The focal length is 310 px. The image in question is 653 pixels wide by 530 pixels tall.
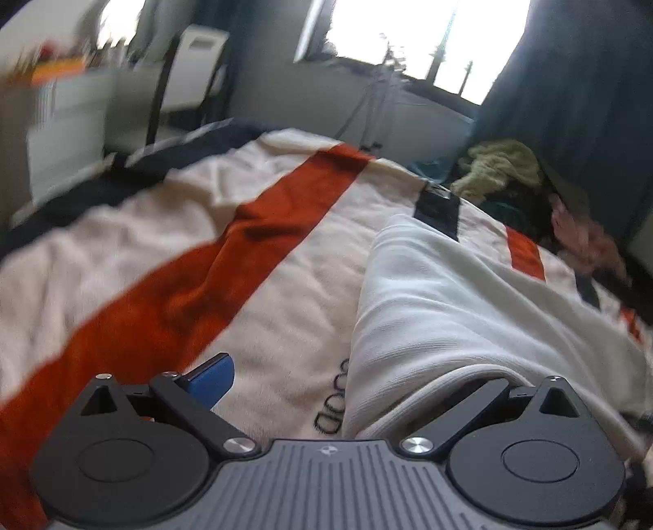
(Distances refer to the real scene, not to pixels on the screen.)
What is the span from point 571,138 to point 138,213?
199.4cm

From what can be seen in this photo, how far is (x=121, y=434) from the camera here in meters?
0.06

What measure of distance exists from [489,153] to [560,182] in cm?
44.6

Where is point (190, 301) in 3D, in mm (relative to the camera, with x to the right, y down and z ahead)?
(-106, 14, 220)

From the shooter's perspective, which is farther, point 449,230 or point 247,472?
point 449,230

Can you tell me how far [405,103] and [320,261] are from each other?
157.6 cm

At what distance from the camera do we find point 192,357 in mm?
188

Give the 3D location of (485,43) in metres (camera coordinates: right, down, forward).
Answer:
(0.933, -1.418, 1.208)

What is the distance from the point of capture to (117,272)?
0.22m

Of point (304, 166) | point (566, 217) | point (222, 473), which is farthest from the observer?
point (566, 217)

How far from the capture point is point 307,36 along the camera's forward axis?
4.692 ft

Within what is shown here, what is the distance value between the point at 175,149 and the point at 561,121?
1.86 meters

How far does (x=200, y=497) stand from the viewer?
44 mm

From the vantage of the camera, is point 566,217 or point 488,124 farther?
point 488,124

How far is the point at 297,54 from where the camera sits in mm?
1473

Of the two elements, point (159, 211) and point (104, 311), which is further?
point (159, 211)

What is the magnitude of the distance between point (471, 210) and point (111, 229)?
2.178 feet

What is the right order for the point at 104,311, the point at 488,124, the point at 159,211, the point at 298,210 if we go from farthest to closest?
1. the point at 488,124
2. the point at 298,210
3. the point at 159,211
4. the point at 104,311

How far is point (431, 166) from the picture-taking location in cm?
146.1

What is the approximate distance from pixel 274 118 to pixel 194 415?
1961 mm

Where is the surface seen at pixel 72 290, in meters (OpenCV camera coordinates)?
(-0.206, 0.006, 0.184)

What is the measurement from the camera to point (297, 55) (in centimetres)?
147.3

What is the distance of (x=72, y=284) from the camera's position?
18.7cm
